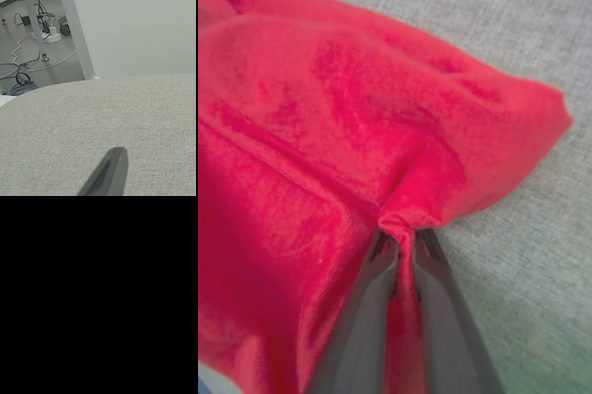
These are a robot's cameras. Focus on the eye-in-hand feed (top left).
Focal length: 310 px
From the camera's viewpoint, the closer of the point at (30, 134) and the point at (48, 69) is the point at (30, 134).
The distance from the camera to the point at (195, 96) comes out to 353 millimetres.
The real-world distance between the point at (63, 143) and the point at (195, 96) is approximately 162 millimetres.
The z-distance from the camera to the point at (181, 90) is 381 millimetres.
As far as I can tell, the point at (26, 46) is 2105 millimetres from the camera.
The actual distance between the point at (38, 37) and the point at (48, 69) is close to 182 millimetres.
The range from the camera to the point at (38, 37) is 1740 millimetres.
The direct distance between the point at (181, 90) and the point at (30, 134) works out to 190 millimetres.
